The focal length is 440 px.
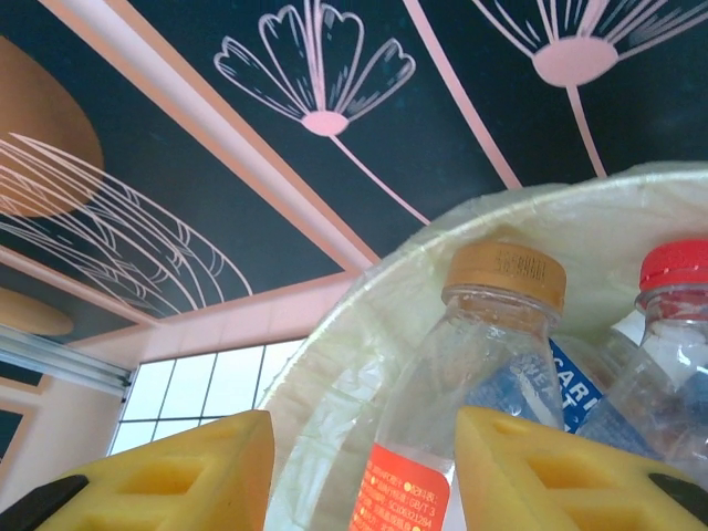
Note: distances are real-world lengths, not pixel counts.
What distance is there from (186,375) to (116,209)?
37.5 cm

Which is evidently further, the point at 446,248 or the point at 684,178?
the point at 446,248

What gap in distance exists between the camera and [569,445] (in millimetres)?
71

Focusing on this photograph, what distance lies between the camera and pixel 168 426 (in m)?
0.649

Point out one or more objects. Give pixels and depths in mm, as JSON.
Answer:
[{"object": "red-capped bottle", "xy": [675, 332], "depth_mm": 132}]

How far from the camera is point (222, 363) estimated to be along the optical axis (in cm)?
65.1

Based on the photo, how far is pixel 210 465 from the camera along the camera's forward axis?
67 millimetres

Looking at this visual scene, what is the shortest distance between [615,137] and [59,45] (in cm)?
34.5

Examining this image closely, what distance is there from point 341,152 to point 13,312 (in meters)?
0.584

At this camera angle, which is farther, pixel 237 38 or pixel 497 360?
pixel 237 38

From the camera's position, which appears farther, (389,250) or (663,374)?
(389,250)

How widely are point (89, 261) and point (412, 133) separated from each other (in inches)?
15.10

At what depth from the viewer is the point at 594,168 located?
30.2 centimetres

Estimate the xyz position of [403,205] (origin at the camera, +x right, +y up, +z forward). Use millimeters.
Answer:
(40, 52, 352)

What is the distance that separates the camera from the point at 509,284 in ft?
0.453

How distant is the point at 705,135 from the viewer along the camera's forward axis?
271 millimetres

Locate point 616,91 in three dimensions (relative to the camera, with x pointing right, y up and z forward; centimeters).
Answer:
(15.2, 10.3, 25.0)

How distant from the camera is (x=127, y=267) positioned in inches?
18.70
